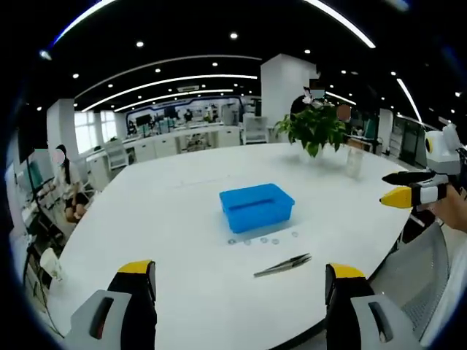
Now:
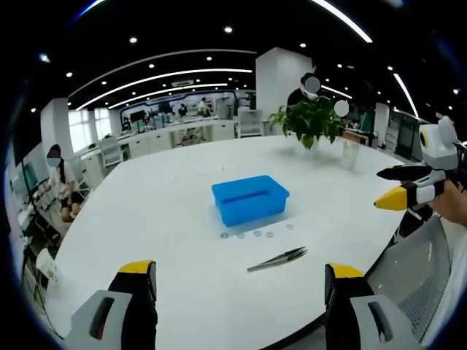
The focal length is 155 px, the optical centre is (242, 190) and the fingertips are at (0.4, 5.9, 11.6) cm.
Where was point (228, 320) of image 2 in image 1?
[232, 324]
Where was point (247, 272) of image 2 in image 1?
[253, 277]
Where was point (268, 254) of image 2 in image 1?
[274, 260]
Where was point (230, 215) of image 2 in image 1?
[237, 222]
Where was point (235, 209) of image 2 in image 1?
[242, 216]
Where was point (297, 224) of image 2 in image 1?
[302, 231]
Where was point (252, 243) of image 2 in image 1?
[258, 250]
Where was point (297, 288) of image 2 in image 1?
[300, 293]
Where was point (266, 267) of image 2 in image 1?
[272, 273]
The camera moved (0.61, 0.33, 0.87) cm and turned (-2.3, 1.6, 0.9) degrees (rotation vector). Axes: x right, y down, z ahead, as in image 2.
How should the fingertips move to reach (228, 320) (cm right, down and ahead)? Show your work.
Match in image 1: (232, 324)
Lens distortion: too large to triangulate
Estimated depth ≈ 16.1 cm
Right of the camera ≈ -2.0 cm
Down from the camera ≈ 18.5 cm
Offset = (right, down, depth) - fingertips = (-2.0, 18.5, 16.1) - (0.4, 5.9, 11.6) = (-2.4, 12.6, 4.5) cm
Is that point where the fingertips would close? no
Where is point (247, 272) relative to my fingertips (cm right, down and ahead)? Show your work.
Match in image 1: (253, 277)
Lens distortion: too large to triangulate
Estimated depth ≈ 23.7 cm
Right of the camera ≈ 0.8 cm
Down from the camera ≈ 14.0 cm
Offset = (right, down, depth) - fingertips = (0.8, 14.0, 23.7) - (0.4, 5.9, 11.6) = (0.4, 8.1, 12.1) cm
Is that point where the fingertips would close? no
